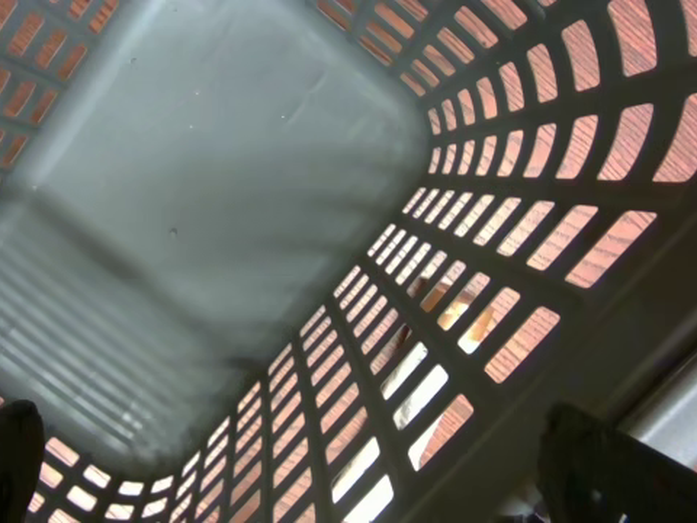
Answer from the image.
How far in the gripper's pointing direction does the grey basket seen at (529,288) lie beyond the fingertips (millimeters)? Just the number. 66
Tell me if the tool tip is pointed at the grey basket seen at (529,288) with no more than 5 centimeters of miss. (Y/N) N
